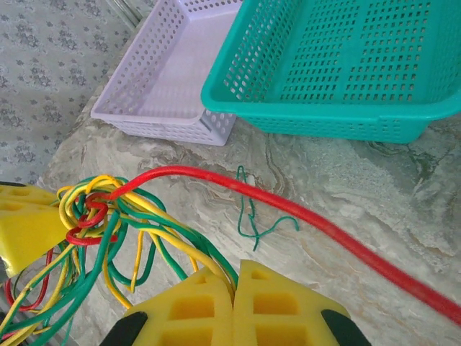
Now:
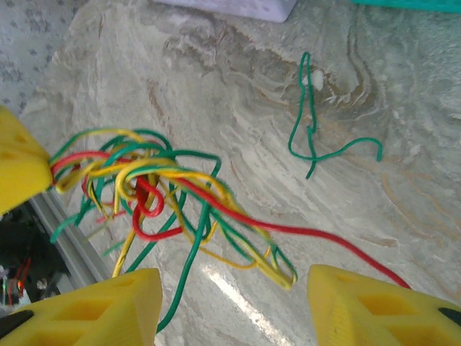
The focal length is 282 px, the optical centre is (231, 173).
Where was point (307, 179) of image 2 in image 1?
[254, 251]
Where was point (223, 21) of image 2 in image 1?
[182, 146]
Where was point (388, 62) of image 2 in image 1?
[292, 166]
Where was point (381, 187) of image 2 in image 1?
[302, 248]
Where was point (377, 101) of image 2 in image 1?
[290, 191]
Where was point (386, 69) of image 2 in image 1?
[291, 171]
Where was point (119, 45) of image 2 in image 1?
[99, 167]
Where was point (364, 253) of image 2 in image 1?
hidden
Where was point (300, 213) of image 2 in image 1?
hidden
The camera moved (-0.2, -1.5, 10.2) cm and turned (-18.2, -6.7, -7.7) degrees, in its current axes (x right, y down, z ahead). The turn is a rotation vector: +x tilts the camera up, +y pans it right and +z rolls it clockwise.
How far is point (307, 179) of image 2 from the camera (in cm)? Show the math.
In image 1: (254, 251)
Lens distortion: small
Corrected for the turn = (254, 251) rotated by (18.2, 6.7, 7.7) degrees = (282, 165)
Disparity in x = 282 − 307 = -25 px
Pixels from centre = 282 − 231 = 51 px
Depth = (focal length × move right − pixels from centre × move ahead) ÷ disparity = (282 × (-0.2) − 51 × 10.2) ÷ (-25) = (-56.4 − 520.2) ÷ (-25) = -576.6 ÷ (-25) = 23.1 cm
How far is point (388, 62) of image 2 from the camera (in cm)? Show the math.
In image 1: (292, 166)
Lens distortion: small
Corrected for the turn = (292, 166) rotated by (18.2, 6.7, 7.7) degrees = (339, 82)
Disparity in x = 339 − 388 = -49 px
Pixels from centre = 339 − 231 = 108 px
Depth = (focal length × move right − pixels from centre × move ahead) ÷ disparity = (282 × (-0.2) − 108 × 10.2) ÷ (-49) = (-56.4 − 1101.6) ÷ (-49) = -1158 ÷ (-49) = 23.6 cm
